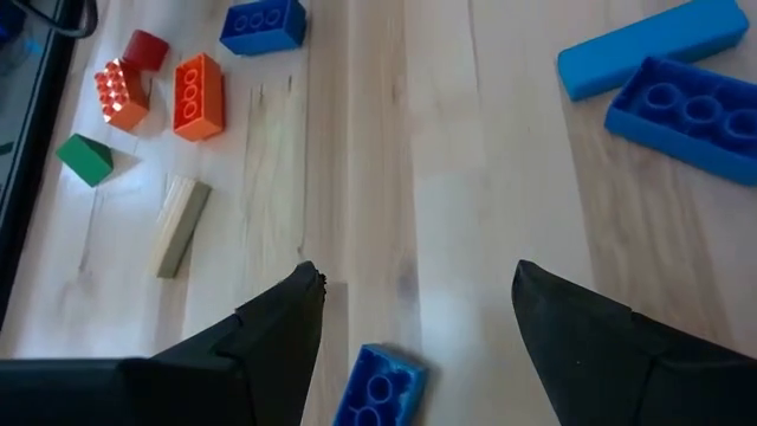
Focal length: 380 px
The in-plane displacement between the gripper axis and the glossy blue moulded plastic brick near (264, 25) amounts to 10 centimeters left and 9 centimeters up.
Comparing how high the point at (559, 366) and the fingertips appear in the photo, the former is lower.
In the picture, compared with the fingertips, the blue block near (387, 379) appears lower.
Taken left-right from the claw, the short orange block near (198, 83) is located 16 centimeters left.
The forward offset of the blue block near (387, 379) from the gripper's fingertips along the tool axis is 5 centimeters.
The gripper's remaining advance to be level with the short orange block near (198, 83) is 23 centimeters.
